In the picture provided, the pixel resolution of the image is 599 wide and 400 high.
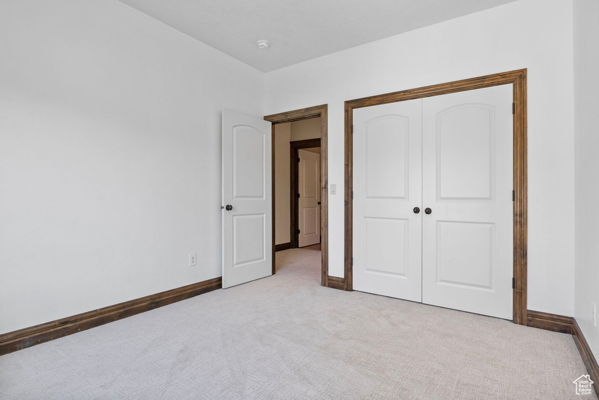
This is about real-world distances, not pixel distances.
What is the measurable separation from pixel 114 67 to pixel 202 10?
91 centimetres

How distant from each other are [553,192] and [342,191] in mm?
1851

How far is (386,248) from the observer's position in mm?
3270

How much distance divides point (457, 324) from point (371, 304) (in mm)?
758

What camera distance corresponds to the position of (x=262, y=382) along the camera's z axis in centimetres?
175

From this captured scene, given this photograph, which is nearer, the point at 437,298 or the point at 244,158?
the point at 437,298

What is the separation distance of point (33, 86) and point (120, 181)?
34.4 inches

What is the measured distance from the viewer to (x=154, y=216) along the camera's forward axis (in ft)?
9.75

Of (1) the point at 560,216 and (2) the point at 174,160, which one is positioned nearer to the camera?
(1) the point at 560,216

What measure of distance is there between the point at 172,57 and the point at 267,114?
141 centimetres

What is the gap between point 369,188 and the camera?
3.37 m

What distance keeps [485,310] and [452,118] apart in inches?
67.6

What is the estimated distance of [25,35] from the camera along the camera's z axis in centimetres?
220

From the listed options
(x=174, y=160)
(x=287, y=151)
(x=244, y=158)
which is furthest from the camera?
(x=287, y=151)

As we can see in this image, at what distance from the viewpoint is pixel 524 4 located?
8.50 feet

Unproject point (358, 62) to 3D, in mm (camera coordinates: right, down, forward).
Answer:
(648, -1500, 3457)

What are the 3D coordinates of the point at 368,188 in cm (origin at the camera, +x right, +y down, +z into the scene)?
(74, -12, 338)

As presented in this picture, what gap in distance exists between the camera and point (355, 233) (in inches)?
137

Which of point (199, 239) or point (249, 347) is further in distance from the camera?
point (199, 239)

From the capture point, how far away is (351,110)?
137 inches

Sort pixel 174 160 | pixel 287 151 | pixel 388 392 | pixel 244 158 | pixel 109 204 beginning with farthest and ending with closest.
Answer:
pixel 287 151
pixel 244 158
pixel 174 160
pixel 109 204
pixel 388 392

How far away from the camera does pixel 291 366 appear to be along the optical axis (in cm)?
191

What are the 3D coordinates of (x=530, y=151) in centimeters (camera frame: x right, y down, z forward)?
(187, -39, 256)
